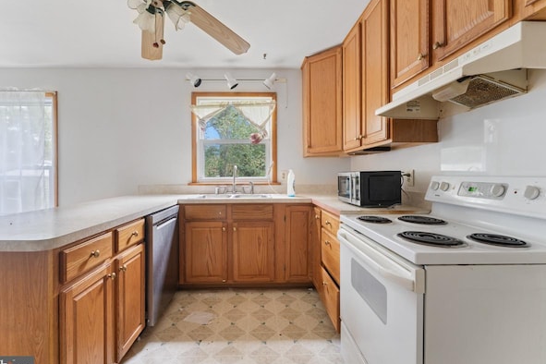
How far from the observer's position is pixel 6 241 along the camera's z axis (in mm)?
878

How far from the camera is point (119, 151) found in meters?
2.88

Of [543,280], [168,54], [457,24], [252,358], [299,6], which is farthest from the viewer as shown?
[168,54]

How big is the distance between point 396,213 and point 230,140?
6.51ft

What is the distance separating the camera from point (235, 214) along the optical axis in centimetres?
237

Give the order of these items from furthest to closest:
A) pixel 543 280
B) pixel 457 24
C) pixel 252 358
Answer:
pixel 252 358, pixel 457 24, pixel 543 280

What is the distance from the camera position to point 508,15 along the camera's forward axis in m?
0.86

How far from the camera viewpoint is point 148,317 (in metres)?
1.73

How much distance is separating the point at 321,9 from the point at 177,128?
6.18 feet

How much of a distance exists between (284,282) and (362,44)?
210cm

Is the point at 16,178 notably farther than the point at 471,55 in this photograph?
Yes

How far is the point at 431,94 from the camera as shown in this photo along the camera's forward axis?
1398 millimetres

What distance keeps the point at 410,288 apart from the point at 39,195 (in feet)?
11.9

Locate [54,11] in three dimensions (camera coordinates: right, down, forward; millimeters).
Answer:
(-1632, -1270, 1862)

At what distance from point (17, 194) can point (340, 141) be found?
3.51 metres

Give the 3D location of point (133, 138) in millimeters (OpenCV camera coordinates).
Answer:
(-1589, -500, 2882)

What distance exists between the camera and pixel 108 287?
1.30 meters

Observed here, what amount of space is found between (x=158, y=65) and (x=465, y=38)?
9.11 ft

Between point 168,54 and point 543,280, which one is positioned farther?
point 168,54

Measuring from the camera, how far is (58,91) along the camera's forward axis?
281cm

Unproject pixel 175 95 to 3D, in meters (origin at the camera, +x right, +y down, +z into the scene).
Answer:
(-1.12, -0.99, 2.90)

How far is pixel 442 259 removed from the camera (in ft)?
2.66

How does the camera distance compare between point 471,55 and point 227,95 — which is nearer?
point 471,55
